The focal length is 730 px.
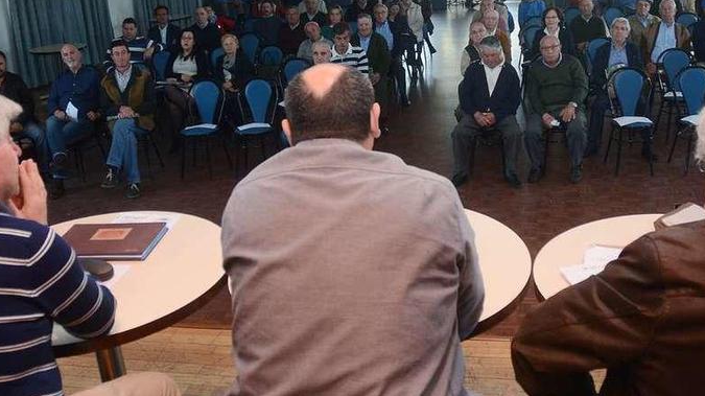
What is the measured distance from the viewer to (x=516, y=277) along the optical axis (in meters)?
2.06

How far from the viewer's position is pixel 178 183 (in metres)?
6.03

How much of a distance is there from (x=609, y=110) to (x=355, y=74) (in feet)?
16.3

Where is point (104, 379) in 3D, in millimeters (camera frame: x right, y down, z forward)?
(-872, 641, 2607)

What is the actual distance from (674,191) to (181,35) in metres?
5.24

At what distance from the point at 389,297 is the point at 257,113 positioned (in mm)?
4923

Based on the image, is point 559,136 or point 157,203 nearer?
point 157,203

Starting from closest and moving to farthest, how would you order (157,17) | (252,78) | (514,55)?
(252,78)
(157,17)
(514,55)

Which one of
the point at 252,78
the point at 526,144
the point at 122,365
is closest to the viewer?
the point at 122,365

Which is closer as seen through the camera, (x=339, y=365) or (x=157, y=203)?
(x=339, y=365)

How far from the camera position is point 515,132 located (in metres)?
5.49

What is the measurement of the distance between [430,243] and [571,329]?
31cm

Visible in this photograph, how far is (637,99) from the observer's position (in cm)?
559

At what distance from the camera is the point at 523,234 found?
4.49 m

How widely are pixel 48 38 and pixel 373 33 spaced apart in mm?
4866

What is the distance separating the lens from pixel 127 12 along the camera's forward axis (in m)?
12.0

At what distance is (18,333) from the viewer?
5.36ft

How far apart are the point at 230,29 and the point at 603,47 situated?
614 centimetres

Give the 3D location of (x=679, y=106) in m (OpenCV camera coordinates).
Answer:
(2.97, -0.84, 6.47)

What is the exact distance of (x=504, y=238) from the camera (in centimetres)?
233

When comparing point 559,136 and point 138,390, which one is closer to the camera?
point 138,390

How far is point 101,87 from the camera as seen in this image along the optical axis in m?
6.47

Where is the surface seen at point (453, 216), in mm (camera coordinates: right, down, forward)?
(200, 37, 1421)
